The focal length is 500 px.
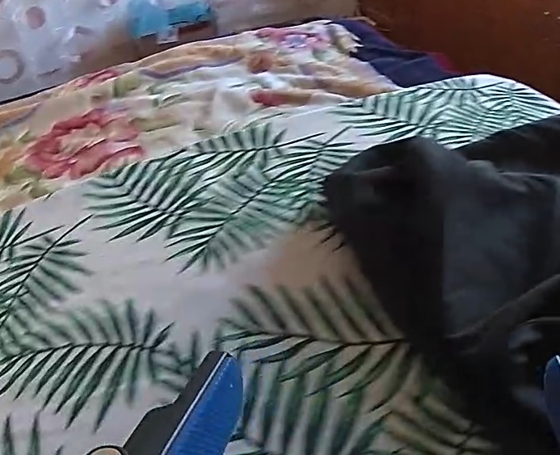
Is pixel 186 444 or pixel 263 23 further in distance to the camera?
pixel 263 23

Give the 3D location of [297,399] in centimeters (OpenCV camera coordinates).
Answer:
(0.6, 7.5, 21.1)

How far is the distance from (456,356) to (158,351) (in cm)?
14.2

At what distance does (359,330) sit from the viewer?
0.779 ft

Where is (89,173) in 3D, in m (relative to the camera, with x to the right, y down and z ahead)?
(-0.365, -0.100, 0.901)

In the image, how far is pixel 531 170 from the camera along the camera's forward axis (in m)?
0.33

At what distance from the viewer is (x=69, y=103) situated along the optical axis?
3.643ft

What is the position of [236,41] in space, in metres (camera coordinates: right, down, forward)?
(-0.136, -0.504, 1.315)

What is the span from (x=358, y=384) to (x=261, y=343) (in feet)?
0.17

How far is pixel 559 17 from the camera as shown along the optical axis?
1228 millimetres

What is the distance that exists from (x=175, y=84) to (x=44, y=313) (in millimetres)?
969

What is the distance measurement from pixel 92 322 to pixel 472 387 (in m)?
0.20

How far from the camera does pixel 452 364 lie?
21.4 cm

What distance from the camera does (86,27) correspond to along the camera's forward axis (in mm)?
1745

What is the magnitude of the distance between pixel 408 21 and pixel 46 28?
1430 mm

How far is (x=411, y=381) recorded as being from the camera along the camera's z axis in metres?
0.21

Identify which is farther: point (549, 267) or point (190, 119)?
point (190, 119)

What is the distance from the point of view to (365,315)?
24.4 cm

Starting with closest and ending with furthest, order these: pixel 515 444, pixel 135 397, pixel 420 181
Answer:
pixel 515 444 → pixel 135 397 → pixel 420 181

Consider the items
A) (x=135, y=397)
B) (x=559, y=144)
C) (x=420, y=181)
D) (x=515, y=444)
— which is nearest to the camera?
(x=515, y=444)

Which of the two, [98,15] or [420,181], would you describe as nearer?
[420,181]

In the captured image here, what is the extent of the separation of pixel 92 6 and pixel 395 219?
72.71 inches

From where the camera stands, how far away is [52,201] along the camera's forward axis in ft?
1.15
